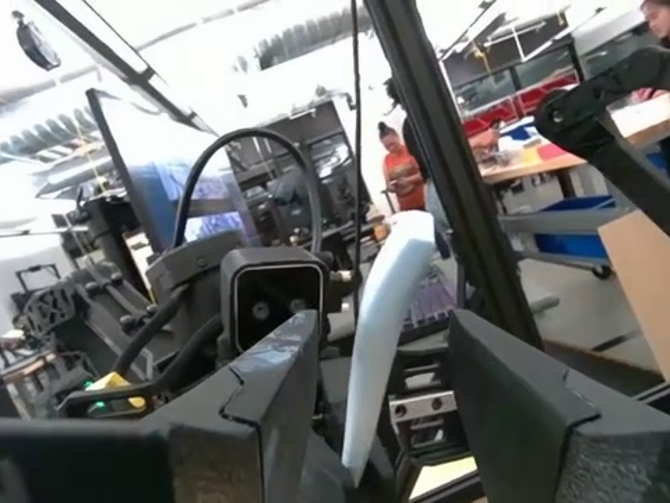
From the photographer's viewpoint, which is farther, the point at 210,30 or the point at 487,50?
the point at 487,50

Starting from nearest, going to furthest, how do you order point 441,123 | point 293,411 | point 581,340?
point 293,411 < point 441,123 < point 581,340

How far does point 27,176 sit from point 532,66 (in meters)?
5.06

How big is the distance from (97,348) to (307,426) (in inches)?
14.89

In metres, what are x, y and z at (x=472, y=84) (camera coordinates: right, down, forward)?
(1.422, -1.722, 4.645)

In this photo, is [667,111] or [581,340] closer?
[667,111]

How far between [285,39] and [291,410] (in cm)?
494.0

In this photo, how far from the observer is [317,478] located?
0.432 ft

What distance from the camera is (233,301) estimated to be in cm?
21.7

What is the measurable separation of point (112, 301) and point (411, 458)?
0.30 metres

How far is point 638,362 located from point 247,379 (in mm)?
2345

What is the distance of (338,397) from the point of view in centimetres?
18.1

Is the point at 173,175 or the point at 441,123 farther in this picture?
the point at 173,175

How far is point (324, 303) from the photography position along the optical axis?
0.23 meters

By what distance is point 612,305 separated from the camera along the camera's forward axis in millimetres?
2513

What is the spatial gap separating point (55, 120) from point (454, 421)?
4867 mm

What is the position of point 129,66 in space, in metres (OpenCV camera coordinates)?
(-1.566, -1.408, 3.466)

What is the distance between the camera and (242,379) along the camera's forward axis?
0.07 meters

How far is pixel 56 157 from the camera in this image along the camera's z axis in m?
4.31

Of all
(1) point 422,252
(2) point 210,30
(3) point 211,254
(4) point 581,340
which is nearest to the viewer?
(1) point 422,252

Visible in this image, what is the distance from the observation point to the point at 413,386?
227 mm

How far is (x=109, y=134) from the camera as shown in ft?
2.49

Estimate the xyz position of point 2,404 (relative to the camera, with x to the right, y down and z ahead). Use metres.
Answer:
(-2.210, 1.016, 3.009)
